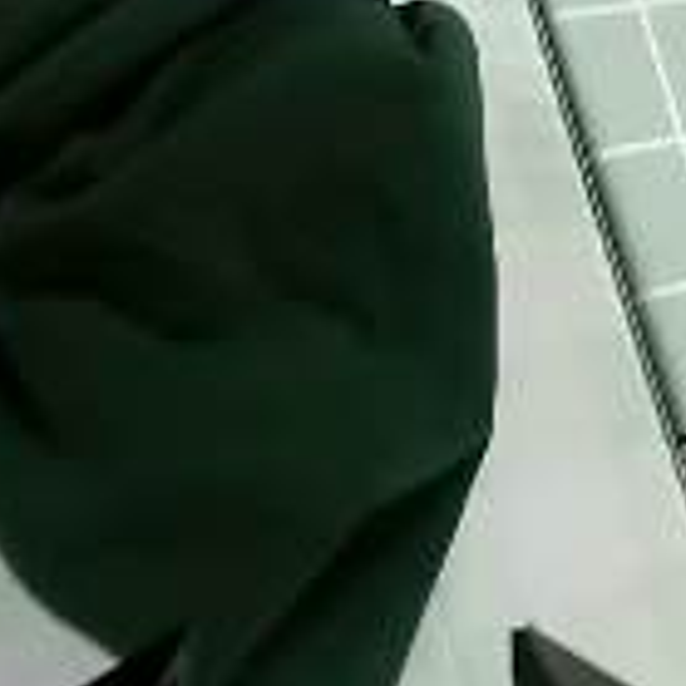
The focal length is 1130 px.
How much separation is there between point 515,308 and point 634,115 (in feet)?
0.282

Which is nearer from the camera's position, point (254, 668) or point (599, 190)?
point (254, 668)

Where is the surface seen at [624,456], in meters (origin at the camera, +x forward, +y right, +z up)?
(0.375, 0.094, -0.038)

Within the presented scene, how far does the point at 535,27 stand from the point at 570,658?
0.923ft

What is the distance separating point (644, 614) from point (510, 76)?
0.188 metres

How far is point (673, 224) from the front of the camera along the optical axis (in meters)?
0.399

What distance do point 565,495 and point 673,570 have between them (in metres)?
0.045

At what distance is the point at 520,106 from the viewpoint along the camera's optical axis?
1.304 ft

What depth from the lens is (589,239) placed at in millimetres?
391

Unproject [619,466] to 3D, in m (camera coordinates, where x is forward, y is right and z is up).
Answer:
(0.374, 0.092, -0.041)

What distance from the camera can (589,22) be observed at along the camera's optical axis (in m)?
0.411

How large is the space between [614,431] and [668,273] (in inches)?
2.37

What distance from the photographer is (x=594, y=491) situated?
36.9 cm

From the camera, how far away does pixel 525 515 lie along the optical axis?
360 millimetres

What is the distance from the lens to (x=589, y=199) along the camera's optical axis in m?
0.397

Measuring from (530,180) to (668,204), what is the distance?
51 mm

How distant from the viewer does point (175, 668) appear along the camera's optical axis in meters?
0.173

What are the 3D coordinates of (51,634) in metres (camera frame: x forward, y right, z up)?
(0.320, -0.084, -0.084)

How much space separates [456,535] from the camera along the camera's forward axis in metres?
0.353

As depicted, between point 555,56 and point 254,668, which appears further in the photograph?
point 555,56
